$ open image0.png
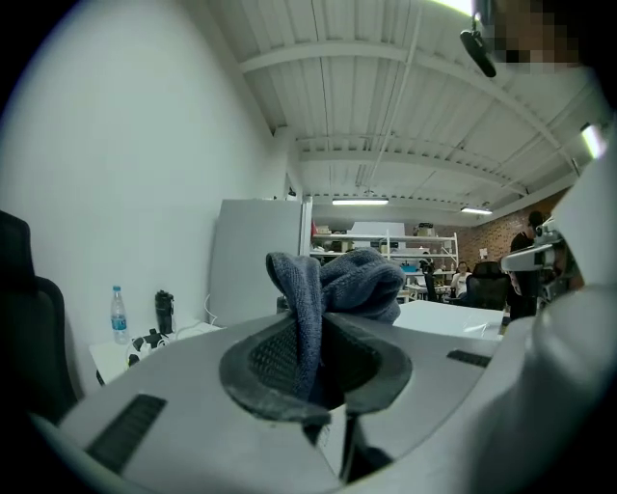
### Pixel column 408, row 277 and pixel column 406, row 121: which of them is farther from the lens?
pixel column 408, row 277

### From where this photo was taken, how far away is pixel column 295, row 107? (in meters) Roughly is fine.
about 1.4 meters

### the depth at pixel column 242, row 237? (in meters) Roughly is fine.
about 0.8 meters

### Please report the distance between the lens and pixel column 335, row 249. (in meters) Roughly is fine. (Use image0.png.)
about 3.7 meters

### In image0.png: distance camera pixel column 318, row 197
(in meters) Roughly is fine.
about 3.6 meters

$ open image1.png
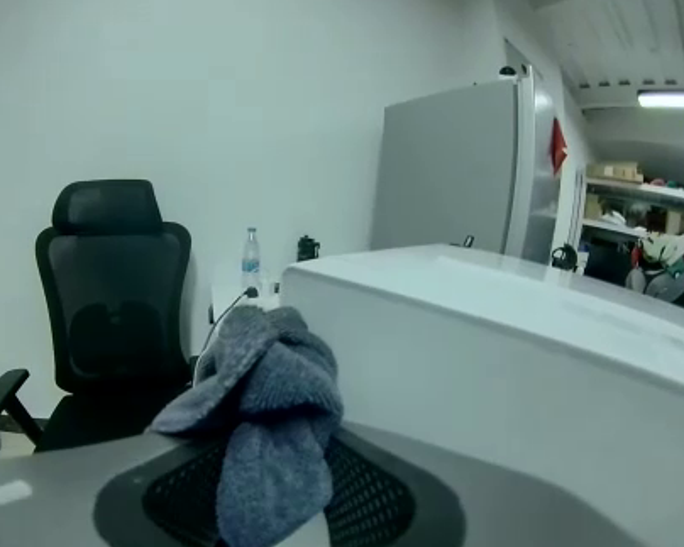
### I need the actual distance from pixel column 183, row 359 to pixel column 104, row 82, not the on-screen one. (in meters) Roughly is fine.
about 1.0 meters

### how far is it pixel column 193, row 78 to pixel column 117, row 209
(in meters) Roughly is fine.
about 0.5 meters

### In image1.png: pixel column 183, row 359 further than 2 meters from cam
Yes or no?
no

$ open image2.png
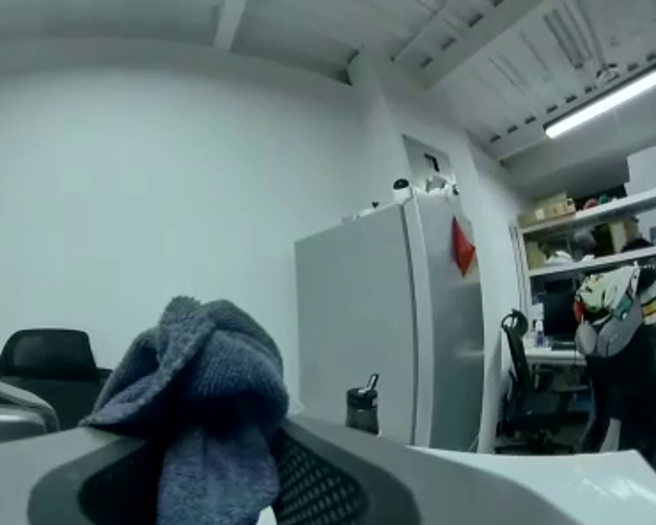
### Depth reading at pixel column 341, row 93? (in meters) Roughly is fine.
about 1.7 meters

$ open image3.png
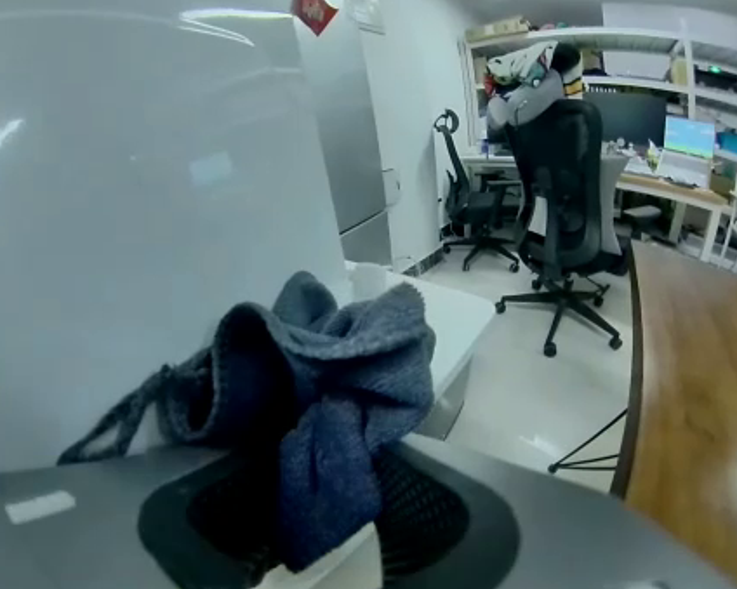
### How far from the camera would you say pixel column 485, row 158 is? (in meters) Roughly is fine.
about 2.0 meters

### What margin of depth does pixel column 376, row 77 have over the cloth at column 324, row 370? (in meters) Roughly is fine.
about 1.1 meters

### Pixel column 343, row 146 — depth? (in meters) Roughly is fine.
about 0.8 meters

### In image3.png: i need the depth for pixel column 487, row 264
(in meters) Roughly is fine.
about 1.9 meters

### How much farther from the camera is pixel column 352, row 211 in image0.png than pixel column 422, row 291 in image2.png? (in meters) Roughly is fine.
2.9 meters

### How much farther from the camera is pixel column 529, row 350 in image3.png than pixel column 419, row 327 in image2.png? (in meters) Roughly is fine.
0.4 meters

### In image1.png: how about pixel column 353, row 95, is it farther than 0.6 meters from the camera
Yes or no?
yes

